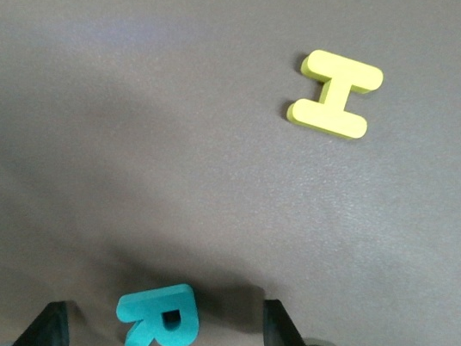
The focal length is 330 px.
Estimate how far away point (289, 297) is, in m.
0.149
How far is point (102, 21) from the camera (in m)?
0.140
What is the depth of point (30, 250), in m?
0.147
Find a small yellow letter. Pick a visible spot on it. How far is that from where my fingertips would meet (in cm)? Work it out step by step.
Where the fingertips would meet: pixel (165, 305), depth: about 16.4 cm
Small yellow letter: pixel (343, 74), depth: about 13.4 cm
Ahead = object depth - fingertip depth = 13.4 - 16.4 = -3.0 cm
Right of the fingertips: about 7.4 cm
Down from the fingertips: about -10.4 cm
Straight-line distance = sqrt(ahead^2 + right^2 + down^2) = sqrt((-3.0)^2 + 7.4^2 + (-10.4)^2) = 13.1 cm
